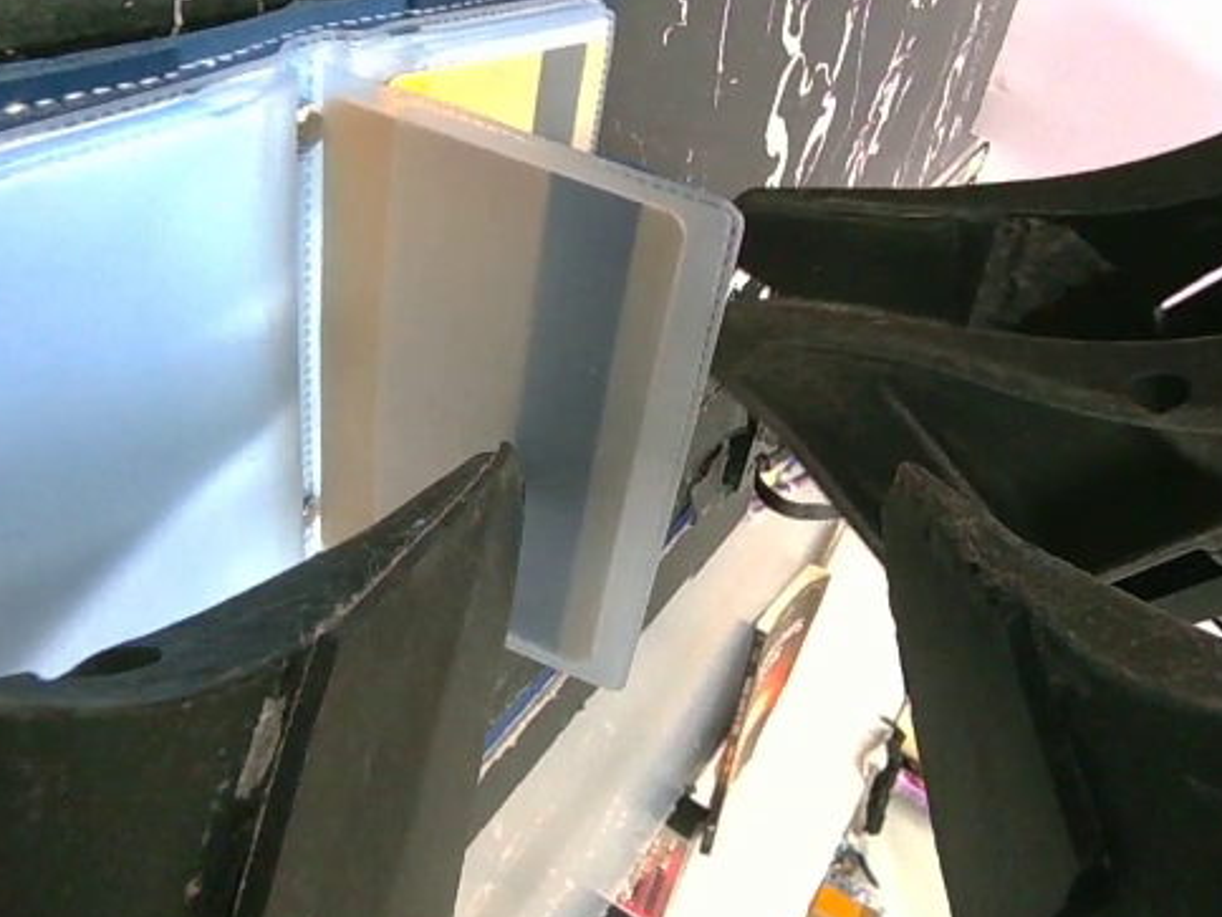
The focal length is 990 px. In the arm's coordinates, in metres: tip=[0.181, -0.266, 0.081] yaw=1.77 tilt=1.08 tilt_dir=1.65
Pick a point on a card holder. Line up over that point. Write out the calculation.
Card holder: at (162, 223)
Going straight down, the gripper lands at: (350, 302)
Offset right in the image ≈ -0.021 m
Offset up in the image ≈ 0.044 m
Image right, in the arm's axes = (cos(yaw), sin(yaw)) = (cos(1.77), sin(1.77)) = (-0.198, 0.980)
Image up, in the arm's axes = (-sin(yaw), cos(yaw)) = (-0.980, -0.198)
Move = offset right · image right + offset up · image up = -0.021 · (-0.198, 0.980) + 0.044 · (-0.980, -0.198) = (-0.039, -0.029) m
Target = tip + move = (0.181, -0.266) + (-0.039, -0.029) = (0.142, -0.295) m
Distance to move = √((-0.039)² + (-0.029)²) = 0.049 m
Lined up to begin with (within 0.02 m)? 0.049 ≥ 0.02, so no
